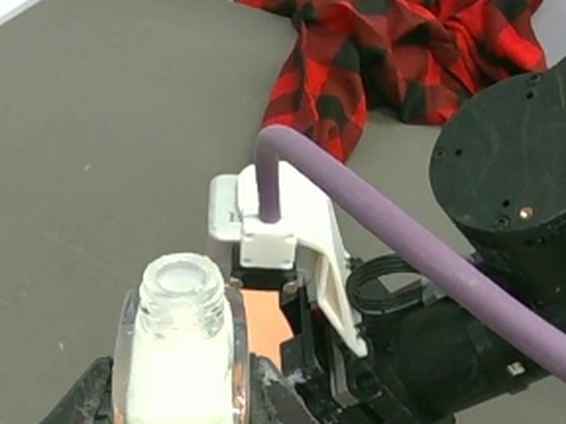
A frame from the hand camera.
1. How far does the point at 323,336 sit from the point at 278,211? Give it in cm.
6.4 centimetres
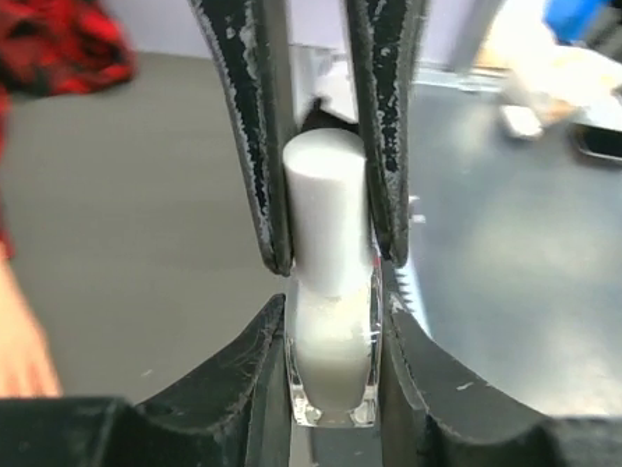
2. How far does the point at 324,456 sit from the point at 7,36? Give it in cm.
55.6 centimetres
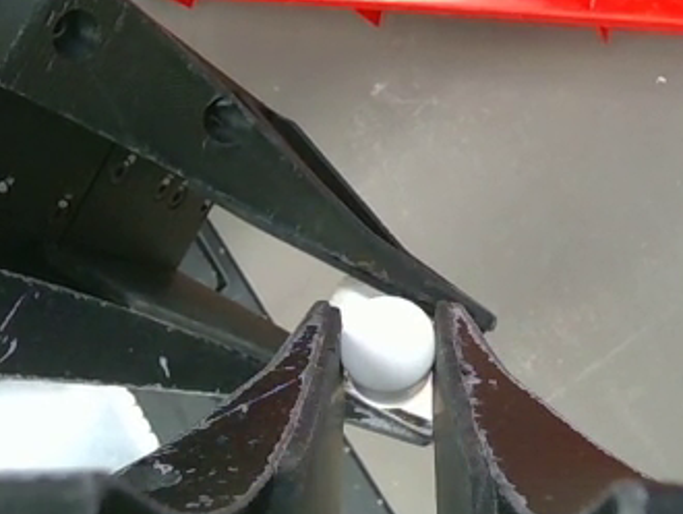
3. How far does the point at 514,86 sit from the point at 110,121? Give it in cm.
38.5 centimetres
